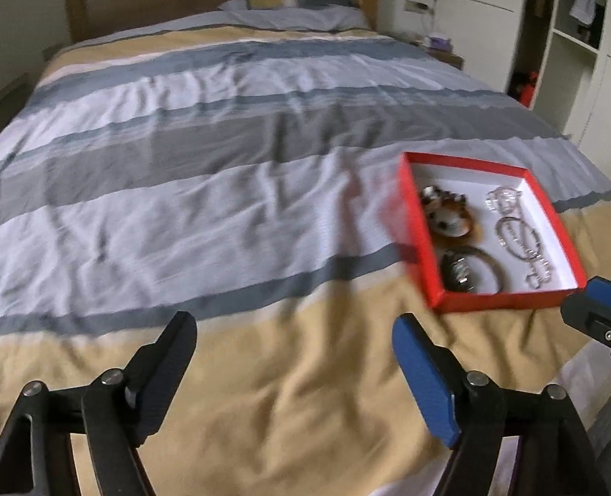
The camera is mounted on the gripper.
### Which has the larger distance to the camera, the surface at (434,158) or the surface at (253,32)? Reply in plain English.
Depth comparison of the surface at (434,158) and the surface at (253,32): the farther is the surface at (253,32).

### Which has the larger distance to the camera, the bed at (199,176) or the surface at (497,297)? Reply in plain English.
Depth comparison of the bed at (199,176) and the surface at (497,297): the farther is the bed at (199,176).

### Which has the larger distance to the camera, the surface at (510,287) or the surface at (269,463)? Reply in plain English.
Depth comparison of the surface at (510,287) and the surface at (269,463): the farther is the surface at (510,287).

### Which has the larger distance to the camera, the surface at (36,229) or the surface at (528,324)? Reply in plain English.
Depth comparison of the surface at (36,229) and the surface at (528,324): the farther is the surface at (36,229).

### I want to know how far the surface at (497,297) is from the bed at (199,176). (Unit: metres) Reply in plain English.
The distance of the surface at (497,297) from the bed at (199,176) is about 0.359 m.

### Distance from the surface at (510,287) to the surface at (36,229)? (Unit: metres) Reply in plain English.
A straight line from the surface at (36,229) to the surface at (510,287) would be 0.592 m long.

